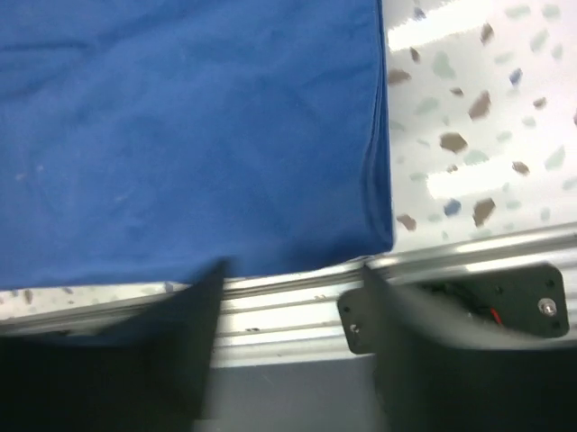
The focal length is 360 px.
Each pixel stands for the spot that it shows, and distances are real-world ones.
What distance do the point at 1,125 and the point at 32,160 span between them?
0.05 meters

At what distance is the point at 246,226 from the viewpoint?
13.53 inches

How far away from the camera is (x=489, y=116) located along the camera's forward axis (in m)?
0.29

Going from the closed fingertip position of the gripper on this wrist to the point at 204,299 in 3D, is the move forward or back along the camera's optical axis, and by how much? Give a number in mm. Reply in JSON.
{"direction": "back", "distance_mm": 30}

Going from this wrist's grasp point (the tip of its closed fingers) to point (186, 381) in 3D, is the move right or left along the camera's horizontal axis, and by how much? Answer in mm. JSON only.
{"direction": "left", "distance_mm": 30}

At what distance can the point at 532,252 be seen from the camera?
30.9 cm

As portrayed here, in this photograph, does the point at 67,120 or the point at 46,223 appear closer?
the point at 67,120

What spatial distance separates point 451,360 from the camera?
66mm

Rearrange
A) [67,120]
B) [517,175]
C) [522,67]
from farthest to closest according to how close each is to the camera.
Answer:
[67,120] → [517,175] → [522,67]

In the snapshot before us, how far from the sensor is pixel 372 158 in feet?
1.01

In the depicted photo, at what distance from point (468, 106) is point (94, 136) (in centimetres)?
36.6

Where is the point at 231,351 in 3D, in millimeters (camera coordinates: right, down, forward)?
(-79, 159, 431)

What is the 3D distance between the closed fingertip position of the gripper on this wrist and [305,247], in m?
0.19

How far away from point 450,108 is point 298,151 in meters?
0.13

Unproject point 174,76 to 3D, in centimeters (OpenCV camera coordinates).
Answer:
(-11.3, -13.6, 32.9)

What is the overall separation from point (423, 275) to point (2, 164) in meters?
0.49

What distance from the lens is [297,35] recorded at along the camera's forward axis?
0.29 meters

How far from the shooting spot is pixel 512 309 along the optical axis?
321 mm

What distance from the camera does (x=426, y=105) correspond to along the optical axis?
296 millimetres

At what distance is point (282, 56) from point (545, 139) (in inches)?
8.83

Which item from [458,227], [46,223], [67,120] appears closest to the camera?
[458,227]

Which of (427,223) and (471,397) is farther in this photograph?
(427,223)

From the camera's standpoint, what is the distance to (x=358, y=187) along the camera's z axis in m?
0.31

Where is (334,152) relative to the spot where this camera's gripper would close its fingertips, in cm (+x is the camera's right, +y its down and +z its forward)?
(3.5, -7.8, 15.8)

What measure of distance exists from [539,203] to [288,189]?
8.43 inches

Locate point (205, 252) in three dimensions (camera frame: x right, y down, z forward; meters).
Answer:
(-0.094, 0.032, 0.369)
